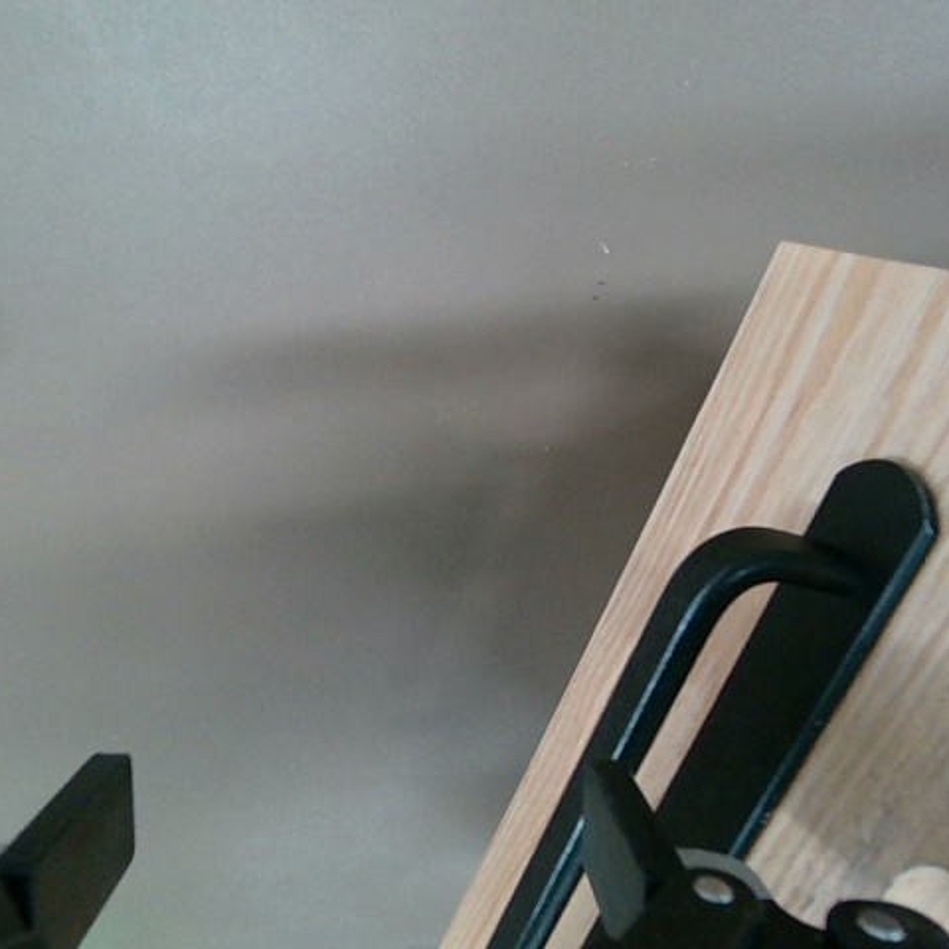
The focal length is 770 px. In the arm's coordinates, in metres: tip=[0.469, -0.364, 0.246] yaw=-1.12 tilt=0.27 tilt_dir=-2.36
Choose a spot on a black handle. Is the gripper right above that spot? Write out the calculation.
Black handle: pixel (760, 655)
Where the gripper would land: (337, 395)
Offset right in the image ≈ 0.093 m
Offset up in the image ≈ 0.008 m, ignoring height (the point only appears below the landing spot because of the viewpoint)
Image right, in the arm's axes = (cos(yaw), sin(yaw)) = (cos(-1.12), sin(-1.12)) = (0.436, -0.900)
Image up, in the arm's axes = (-sin(yaw), cos(yaw)) = (0.900, 0.436)
Move = offset right × image right + offset up × image up = 0.093 × (0.436, -0.900) + 0.008 × (0.900, 0.436) = (0.048, -0.080) m
Goal = tip + move = (0.469, -0.364) + (0.048, -0.080) = (0.517, -0.444) m
Distance to move = √(0.048² + (-0.080)²) = 0.093 m
Lined up (within 0.02 m)? 0.093 ≥ 0.02, so no
